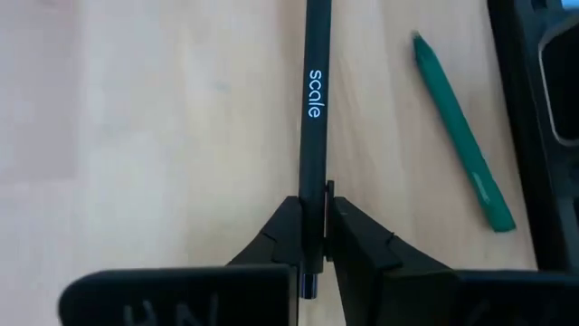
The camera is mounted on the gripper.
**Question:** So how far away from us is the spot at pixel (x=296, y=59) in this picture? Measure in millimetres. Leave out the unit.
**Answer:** 133

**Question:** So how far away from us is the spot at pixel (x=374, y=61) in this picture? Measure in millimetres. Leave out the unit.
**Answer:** 132

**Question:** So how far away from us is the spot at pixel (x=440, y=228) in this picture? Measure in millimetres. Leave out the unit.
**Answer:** 121

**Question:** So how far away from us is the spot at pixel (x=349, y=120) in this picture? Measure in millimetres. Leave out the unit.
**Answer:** 128

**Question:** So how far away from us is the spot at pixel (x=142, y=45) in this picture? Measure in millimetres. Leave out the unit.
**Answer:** 137

